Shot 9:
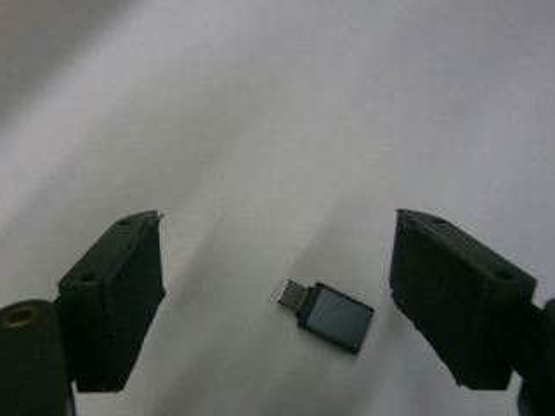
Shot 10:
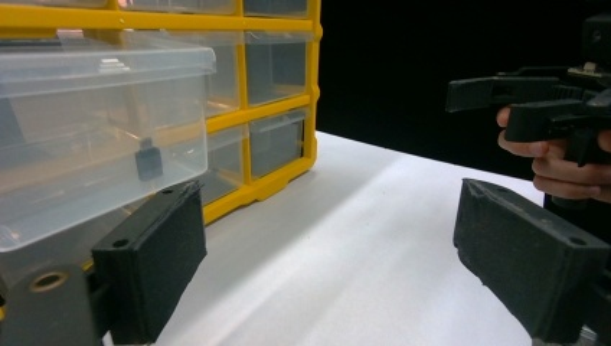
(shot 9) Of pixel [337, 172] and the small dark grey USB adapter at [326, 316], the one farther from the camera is pixel [337, 172].
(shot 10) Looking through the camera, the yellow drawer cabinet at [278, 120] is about 39.3 centimeters away.
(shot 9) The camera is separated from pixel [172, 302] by 11.5 centimeters.
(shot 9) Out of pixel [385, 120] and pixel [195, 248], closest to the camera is pixel [195, 248].
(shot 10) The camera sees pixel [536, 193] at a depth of 45.0 centimeters.
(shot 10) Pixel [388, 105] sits 125.1 centimeters from the camera.
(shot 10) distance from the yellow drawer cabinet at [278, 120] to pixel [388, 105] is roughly 95.4 centimeters
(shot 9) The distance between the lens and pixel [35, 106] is 13.7 centimeters.
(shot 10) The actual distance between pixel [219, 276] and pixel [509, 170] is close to 104.1 centimeters.
